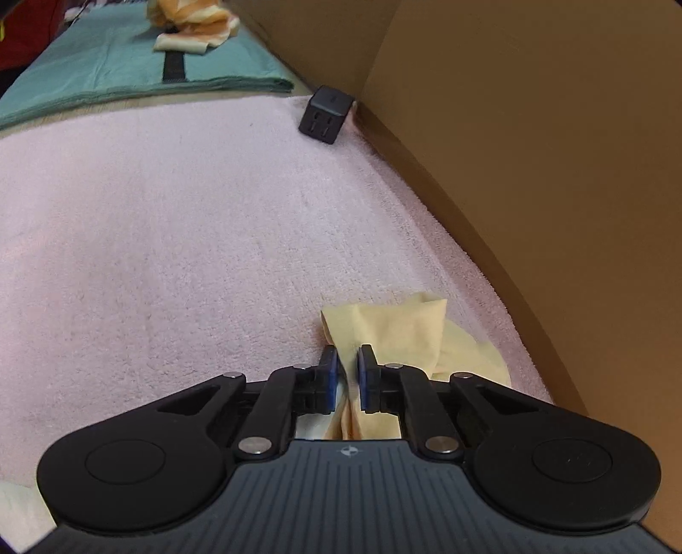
small black plug adapter visible?

yep

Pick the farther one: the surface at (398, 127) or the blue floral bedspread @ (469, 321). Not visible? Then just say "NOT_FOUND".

NOT_FOUND

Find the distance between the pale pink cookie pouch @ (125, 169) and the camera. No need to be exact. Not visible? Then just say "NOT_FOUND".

NOT_FOUND

Point to the brown cardboard wall. Not visible? Then just say "NOT_FOUND".

(533, 148)

